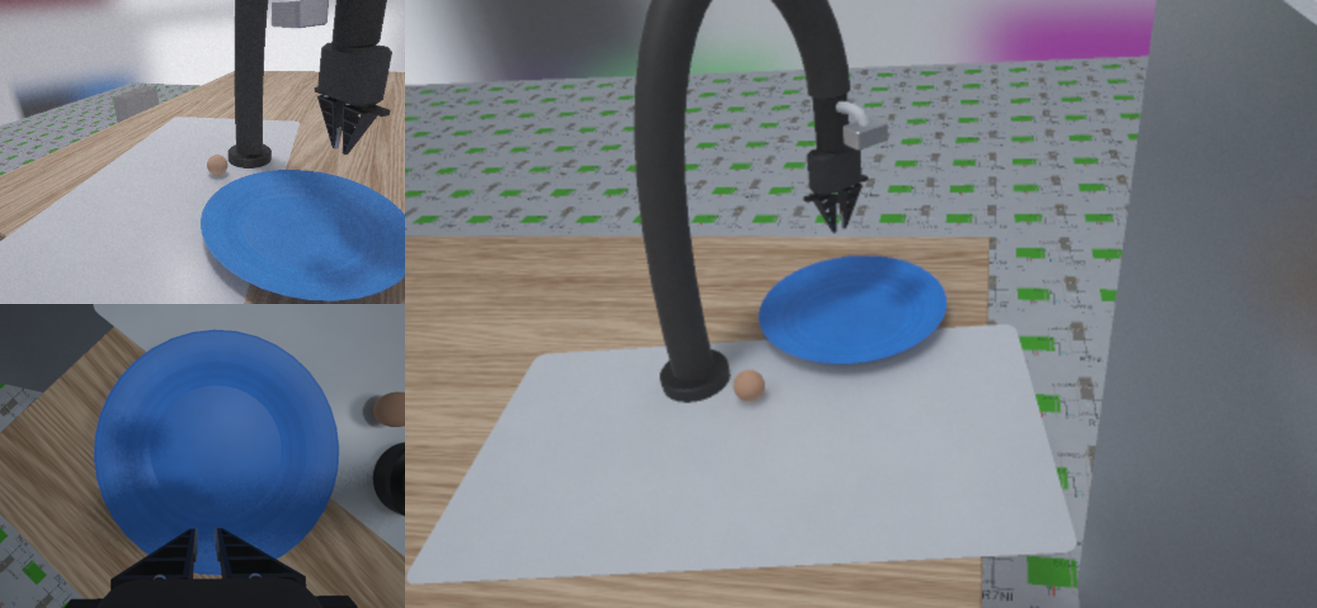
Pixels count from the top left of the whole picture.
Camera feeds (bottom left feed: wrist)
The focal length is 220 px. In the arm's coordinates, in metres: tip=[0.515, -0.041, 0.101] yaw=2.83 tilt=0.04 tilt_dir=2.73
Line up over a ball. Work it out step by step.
Ball: at (397, 409)
Where the gripper would land: (200, 485)
Offset right in the picture ≈ 0.209 m
Offset up in the picture ≈ 0.081 m
Picture right, in the arm's axes = (cos(yaw), sin(yaw)) = (cos(2.83), sin(2.83)) = (-0.952, 0.307)
Picture up, in the arm's axes = (-sin(yaw), cos(yaw)) = (-0.307, -0.952)
Move = offset right × picture right + offset up × picture up = 0.209 × (-0.952, 0.307) + 0.081 × (-0.307, -0.952) = (-0.224, -0.013) m
Goal = tip + move = (0.515, -0.041) + (-0.224, -0.013) = (0.291, -0.054) m
Distance to move = √((-0.224)² + (-0.013)²) = 0.224 m
Already lined up (within 0.02 m)? 0.224 ≥ 0.02, so no
